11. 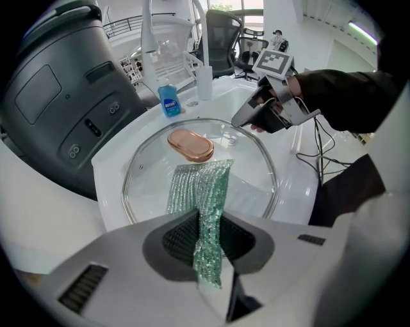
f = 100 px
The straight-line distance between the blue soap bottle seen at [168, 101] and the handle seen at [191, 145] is 0.21 metres.
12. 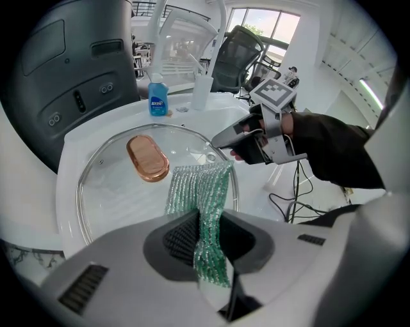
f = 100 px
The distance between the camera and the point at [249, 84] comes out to 1.48 metres.
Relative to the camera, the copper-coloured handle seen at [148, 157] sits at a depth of 0.10 metres.
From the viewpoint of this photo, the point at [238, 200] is 0.17 metres away.
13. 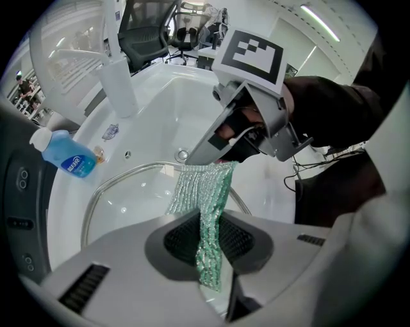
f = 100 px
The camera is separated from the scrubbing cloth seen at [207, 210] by 0.09 metres.
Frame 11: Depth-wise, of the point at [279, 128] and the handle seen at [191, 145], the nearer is the handle seen at [191, 145].
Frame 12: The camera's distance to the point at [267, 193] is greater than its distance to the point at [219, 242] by 0.10 metres.
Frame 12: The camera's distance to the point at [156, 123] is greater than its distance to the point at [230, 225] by 0.15 metres.
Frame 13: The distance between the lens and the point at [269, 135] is 0.08 metres.
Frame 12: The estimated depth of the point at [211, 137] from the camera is 0.44 metres.
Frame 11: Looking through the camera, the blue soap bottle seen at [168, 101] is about 0.24 metres away.
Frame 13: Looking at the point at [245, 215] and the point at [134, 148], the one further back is the point at [134, 148].
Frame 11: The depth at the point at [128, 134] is 0.24 metres.
